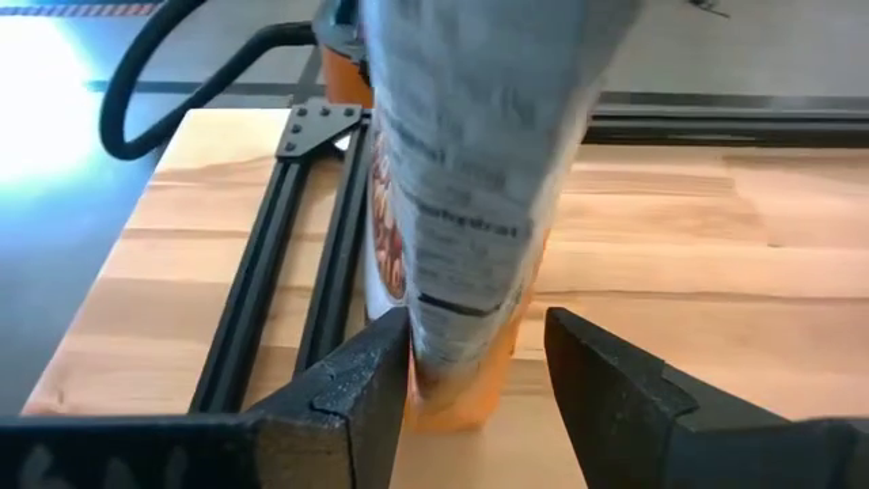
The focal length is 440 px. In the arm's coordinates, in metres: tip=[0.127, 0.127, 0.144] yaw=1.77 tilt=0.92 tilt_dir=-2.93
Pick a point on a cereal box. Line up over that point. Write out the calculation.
Cereal box: at (462, 204)
Spot straight below the gripper: (479, 325)
Offset right in the picture: about -0.006 m
Offset up in the picture: about -0.003 m
Picture right, in the arm's axes = (cos(yaw), sin(yaw)) = (cos(1.77), sin(1.77)) = (-0.198, 0.980)
Picture up, in the arm's axes = (-sin(yaw), cos(yaw)) = (-0.980, -0.198)
Move = offset right * picture right + offset up * picture up = -0.006 * (-0.198, 0.980) + (-0.003) * (-0.980, -0.198) = (0.004, -0.005) m
Target = tip + move = (0.127, 0.127) + (0.004, -0.005) = (0.131, 0.122) m
Length of the move = sqrt(0.004^2 + (-0.005)^2) = 0.006 m
Lined up already (within 0.02 m)? 0.006 < 0.02, so yes
